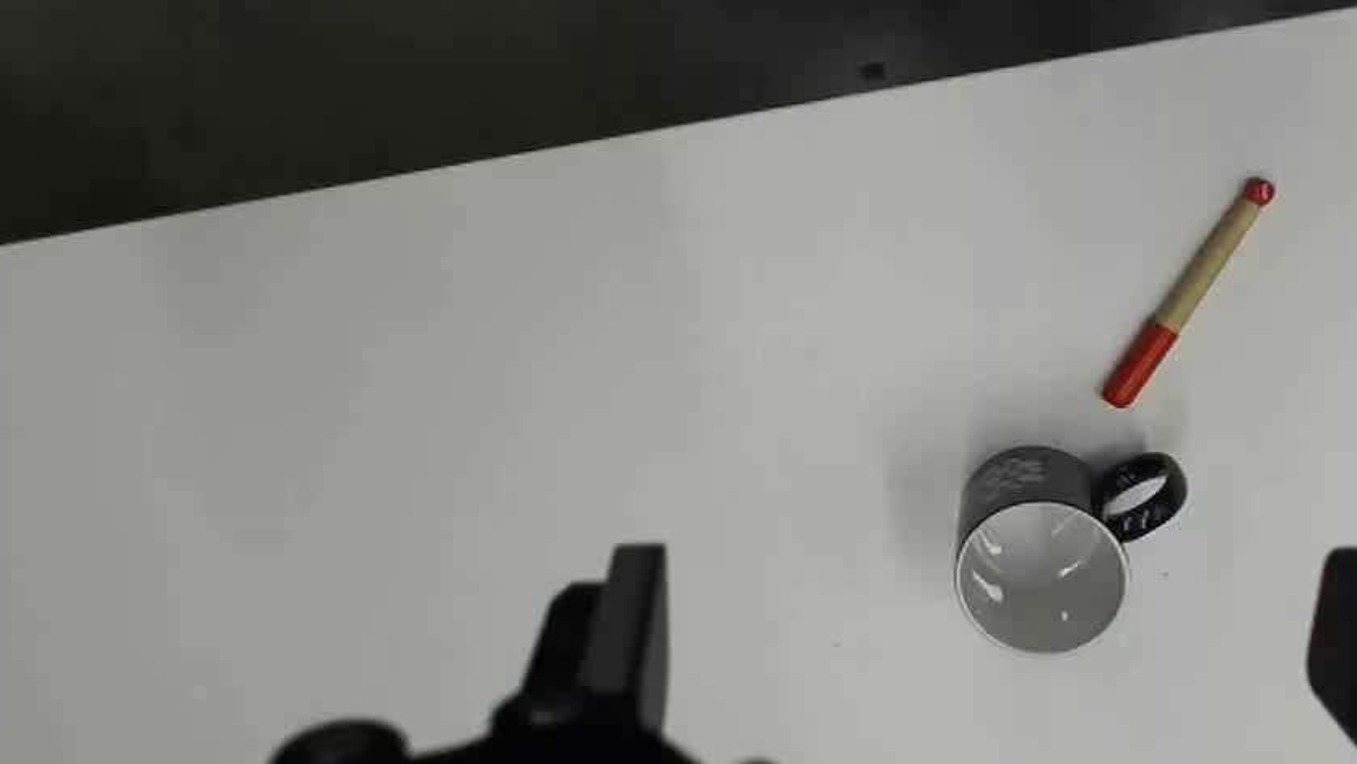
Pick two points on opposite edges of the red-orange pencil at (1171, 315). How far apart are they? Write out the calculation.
Real span ≈ 13.8 cm
Edges: (1111, 404), (1264, 179)
Span in pixels = √((1264 − 1111)² + (404 − 179)²) = 272 px
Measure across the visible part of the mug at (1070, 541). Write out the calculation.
Real span ≈ 10.9 cm
Edges: (1064, 651), (1075, 458)
Span in pixels = √((1075 − 1064)² + (651 − 458)²) = 193 px
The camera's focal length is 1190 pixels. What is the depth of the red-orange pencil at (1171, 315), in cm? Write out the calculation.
Distance from the camera = focal length × real span ÷ span in pixels = 1190 × 13.8 ÷ 272 = 60.4 cm
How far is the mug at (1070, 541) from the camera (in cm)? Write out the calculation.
Distance from the camera = focal length × real span ÷ span in pixels = 1190 × 10.9 ÷ 193 = 67.2 cm
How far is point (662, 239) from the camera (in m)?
0.695
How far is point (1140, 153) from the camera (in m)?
0.629
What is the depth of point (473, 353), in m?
0.738
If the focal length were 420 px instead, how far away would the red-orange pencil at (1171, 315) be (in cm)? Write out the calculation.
Distance from the camera = focal length × real span ÷ span in pixels = 420 × 13.8 ÷ 272 = 21.3 cm
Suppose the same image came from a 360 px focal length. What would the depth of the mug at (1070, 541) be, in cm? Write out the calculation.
Distance from the camera = focal length × real span ÷ span in pixels = 360 × 10.9 ÷ 193 = 20.3 cm
